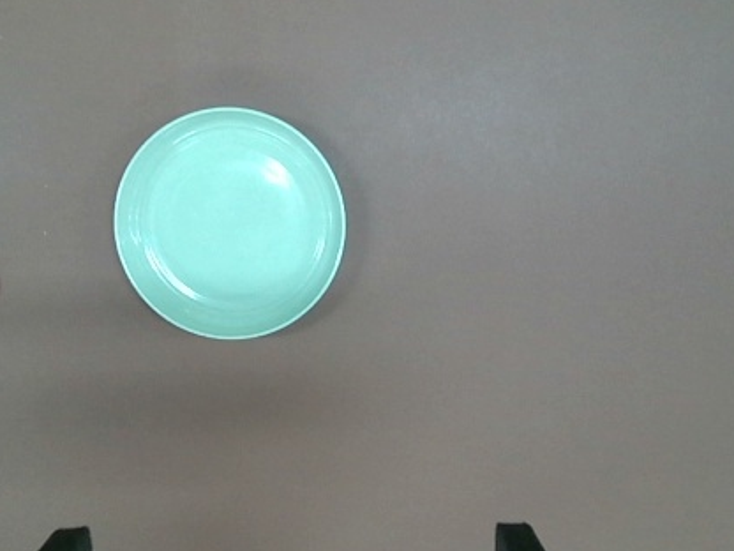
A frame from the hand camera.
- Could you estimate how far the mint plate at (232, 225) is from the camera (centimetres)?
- 60.3 centimetres.
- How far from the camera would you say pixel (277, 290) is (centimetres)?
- Pixel (277, 290) sits about 60.9 centimetres away.
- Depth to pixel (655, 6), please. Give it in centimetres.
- 59.4 centimetres, roughly.
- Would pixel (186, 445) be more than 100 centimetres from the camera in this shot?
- Nope.
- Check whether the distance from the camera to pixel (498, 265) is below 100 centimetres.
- Yep.
